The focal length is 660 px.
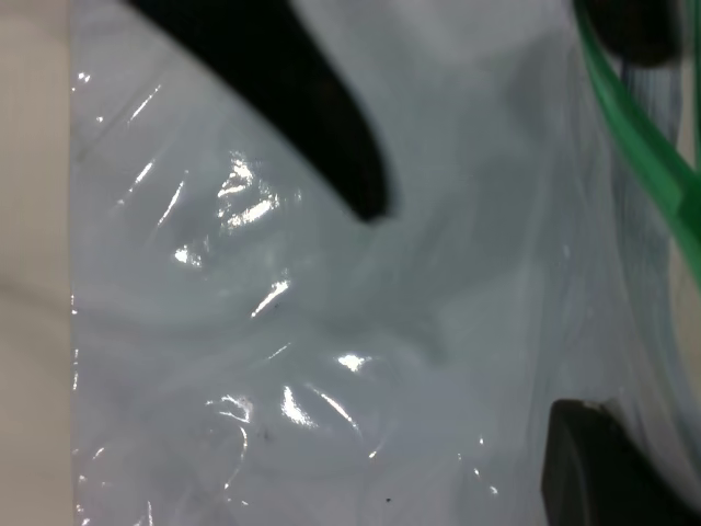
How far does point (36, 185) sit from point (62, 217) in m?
0.018

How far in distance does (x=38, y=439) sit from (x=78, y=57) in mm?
138

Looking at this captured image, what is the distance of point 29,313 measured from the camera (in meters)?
0.223

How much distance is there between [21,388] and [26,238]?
0.052m

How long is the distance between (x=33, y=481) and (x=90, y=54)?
151 millimetres

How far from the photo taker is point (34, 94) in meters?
0.250

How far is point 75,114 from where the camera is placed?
24.3cm

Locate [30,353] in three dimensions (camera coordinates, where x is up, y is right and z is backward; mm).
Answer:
(-28, -102, -218)

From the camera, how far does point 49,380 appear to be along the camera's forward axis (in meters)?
0.214

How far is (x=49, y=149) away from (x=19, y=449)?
0.343 feet

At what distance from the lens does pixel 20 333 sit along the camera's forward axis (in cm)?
22.1

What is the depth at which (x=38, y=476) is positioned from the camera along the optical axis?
0.204 meters

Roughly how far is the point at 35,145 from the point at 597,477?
0.221 metres

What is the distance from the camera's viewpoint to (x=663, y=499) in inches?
4.56

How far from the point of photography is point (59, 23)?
257 mm

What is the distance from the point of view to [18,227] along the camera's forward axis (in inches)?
9.19

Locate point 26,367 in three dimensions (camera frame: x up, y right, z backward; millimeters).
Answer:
(-32, -102, -216)

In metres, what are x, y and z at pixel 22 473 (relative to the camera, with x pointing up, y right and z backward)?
(-0.063, -0.098, -0.205)
